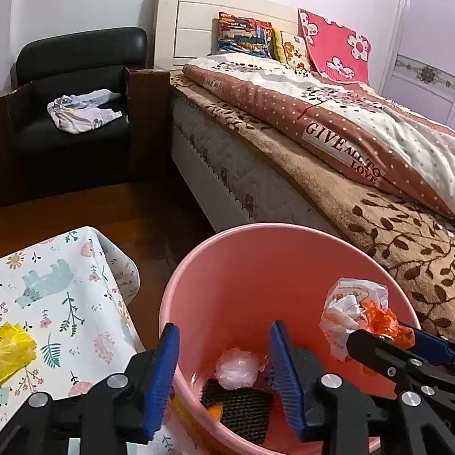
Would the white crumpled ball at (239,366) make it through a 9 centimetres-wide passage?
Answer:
Yep.
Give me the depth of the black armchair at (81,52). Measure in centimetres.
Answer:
105.9 centimetres.
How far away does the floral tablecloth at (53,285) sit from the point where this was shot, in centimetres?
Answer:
22.3 centimetres.
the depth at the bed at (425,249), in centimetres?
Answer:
32.1 centimetres.
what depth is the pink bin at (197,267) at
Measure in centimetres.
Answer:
23.0 centimetres.
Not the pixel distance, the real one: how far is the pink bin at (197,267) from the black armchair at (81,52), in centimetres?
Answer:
161.7 centimetres.
